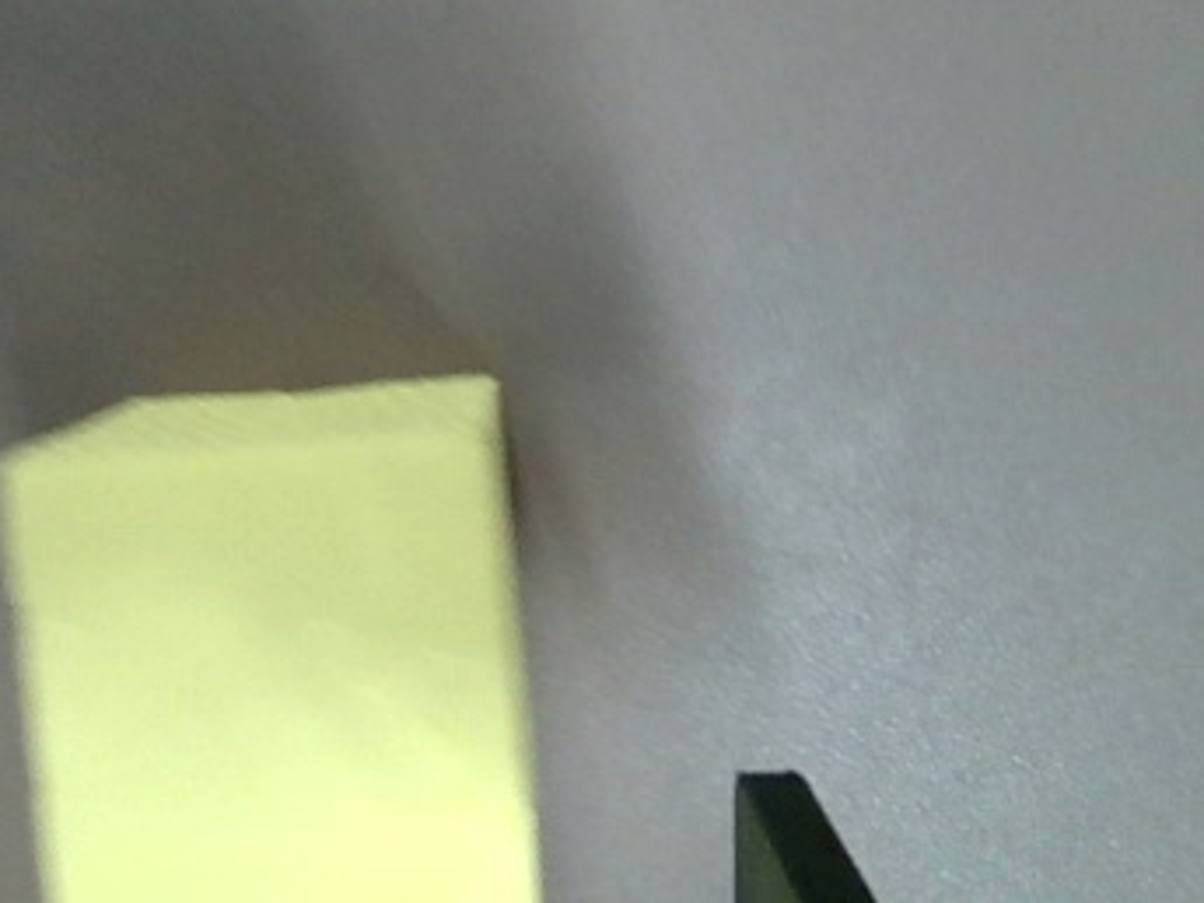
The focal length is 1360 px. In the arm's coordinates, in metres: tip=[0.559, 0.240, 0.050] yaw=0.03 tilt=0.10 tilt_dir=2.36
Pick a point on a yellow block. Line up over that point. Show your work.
Yellow block: pixel (260, 582)
Spot straight below the gripper: (339, 792)
Offset right in the picture ≈ -0.008 m
Offset up in the picture ≈ 0.026 m
Picture right, in the arm's axes = (cos(yaw), sin(yaw)) = (cos(0.03), sin(0.03)) = (1.000, 0.030)
Picture up, in the arm's axes = (-sin(yaw), cos(yaw)) = (-0.030, 1.000)
Move = offset right × picture right + offset up × picture up = -0.008 × (1.000, 0.030) + 0.026 × (-0.030, 1.000) = (-0.009, 0.026) m
New position = tip + move = (0.559, 0.240) + (-0.009, 0.026) = (0.550, 0.266) m
Length of the move = √((-0.009)² + 0.026²) = 0.028 m
Lined up already (within 0.02 m)? 0.028 ≥ 0.02, so no
